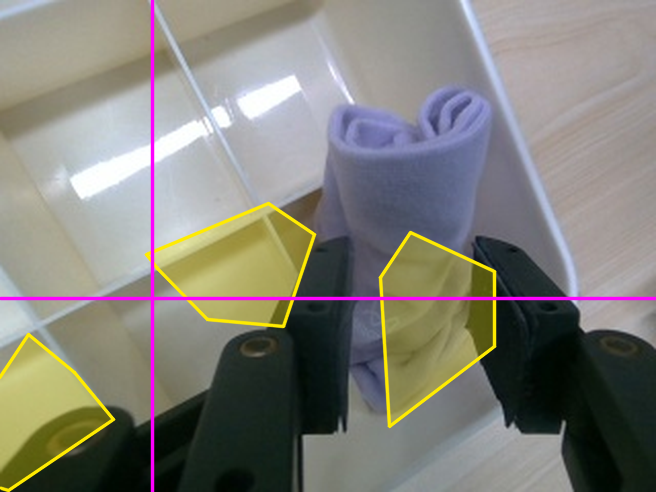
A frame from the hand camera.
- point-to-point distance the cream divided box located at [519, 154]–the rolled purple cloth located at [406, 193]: 0.030 m
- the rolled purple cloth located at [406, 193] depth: 0.094 m
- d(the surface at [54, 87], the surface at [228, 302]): 0.087 m
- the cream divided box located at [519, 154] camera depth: 0.100 m
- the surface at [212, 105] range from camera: 0.158 m
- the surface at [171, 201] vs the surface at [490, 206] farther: the surface at [171, 201]
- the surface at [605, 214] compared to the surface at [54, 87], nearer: the surface at [54, 87]
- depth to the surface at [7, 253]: 0.111 m
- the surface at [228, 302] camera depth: 0.163 m
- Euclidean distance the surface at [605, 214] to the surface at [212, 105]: 0.179 m
